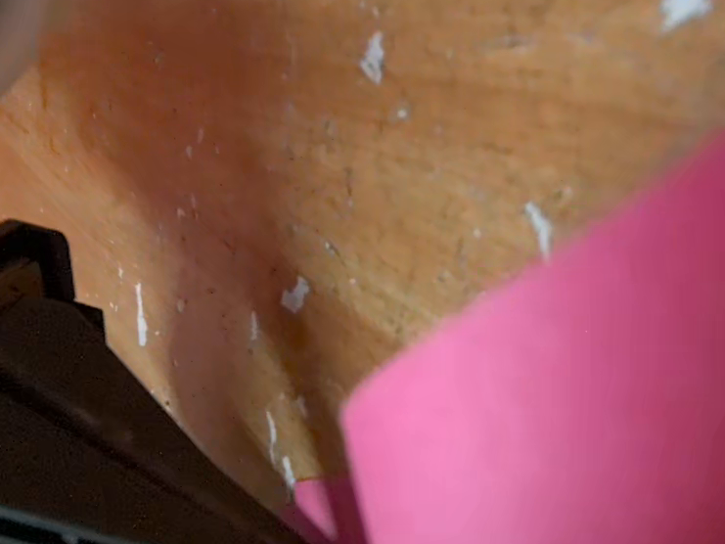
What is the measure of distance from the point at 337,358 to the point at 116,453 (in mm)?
40

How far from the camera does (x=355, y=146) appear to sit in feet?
0.369

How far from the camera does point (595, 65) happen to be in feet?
0.247

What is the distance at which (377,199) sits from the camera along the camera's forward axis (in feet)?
0.355

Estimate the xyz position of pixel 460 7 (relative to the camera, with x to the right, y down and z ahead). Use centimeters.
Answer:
(1.3, -3.2, 9.2)

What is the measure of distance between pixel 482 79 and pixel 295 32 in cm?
5.1

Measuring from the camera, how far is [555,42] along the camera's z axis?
8.0 cm

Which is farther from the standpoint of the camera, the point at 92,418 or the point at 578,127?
the point at 92,418

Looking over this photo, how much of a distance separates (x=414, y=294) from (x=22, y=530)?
0.226 ft

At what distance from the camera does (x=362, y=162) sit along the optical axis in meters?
0.111

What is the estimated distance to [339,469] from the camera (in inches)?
4.65

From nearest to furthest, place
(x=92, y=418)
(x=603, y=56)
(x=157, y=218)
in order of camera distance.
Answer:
1. (x=603, y=56)
2. (x=92, y=418)
3. (x=157, y=218)

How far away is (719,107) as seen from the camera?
6.4cm

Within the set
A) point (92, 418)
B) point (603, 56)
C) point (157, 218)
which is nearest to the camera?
point (603, 56)

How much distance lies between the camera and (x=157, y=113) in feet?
0.633

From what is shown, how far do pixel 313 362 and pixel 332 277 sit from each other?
0.66 inches

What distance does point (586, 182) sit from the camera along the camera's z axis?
7.6 centimetres

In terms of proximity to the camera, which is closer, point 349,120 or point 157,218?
point 349,120

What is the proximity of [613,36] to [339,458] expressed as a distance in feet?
0.255

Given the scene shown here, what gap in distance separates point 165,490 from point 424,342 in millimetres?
48

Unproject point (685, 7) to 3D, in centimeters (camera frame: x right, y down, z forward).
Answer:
(3.1, -2.3, 6.7)

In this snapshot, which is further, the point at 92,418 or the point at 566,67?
the point at 92,418

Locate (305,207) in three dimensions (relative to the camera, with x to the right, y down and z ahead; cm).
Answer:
(-1.1, -1.1, 12.6)
